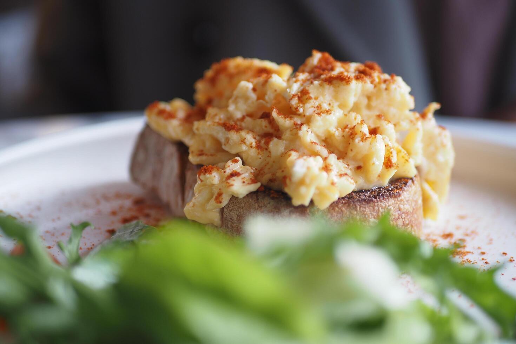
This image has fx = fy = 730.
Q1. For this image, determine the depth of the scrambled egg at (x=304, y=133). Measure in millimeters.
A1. 234

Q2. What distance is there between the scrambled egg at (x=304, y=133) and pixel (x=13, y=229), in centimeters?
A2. 9.4

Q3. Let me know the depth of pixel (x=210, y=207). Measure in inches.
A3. 9.5

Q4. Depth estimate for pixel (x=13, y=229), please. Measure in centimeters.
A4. 18.9

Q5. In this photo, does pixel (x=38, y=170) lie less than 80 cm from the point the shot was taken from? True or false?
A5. True.

